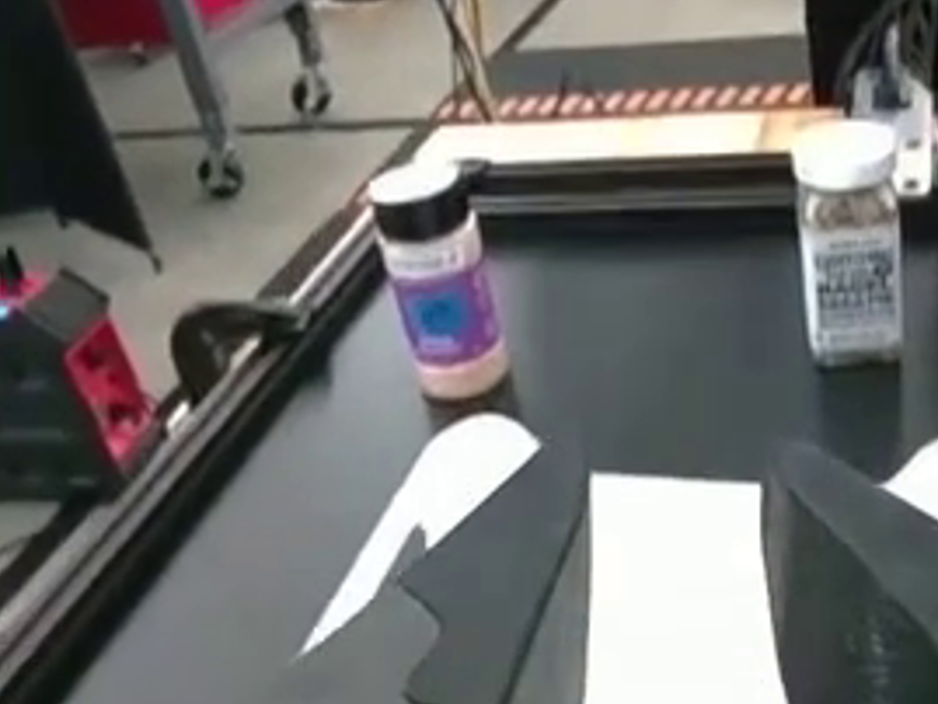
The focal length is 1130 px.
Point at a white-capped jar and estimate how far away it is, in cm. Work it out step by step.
Location: (849, 151)
Edge pixels: (841, 122), (857, 362)
Size in pixels = sqrt((857 - 841)^2 + (362 - 122)^2) = 241 px
Physical size: about 11.1 cm
Depth = focal length * physical size / size in pixels = 1130 * 11.1 / 241 = 52.0 cm
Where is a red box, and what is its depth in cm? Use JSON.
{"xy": [113, 12], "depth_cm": 304.8}
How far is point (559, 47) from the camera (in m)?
3.553
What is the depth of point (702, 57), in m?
3.281
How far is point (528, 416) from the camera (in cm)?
54.5
